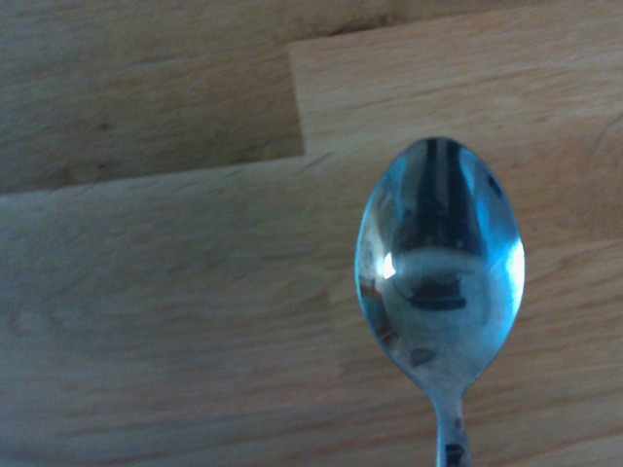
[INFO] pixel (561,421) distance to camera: 21.1 cm
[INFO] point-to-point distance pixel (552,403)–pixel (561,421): 0.7 cm
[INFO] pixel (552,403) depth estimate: 21.2 cm
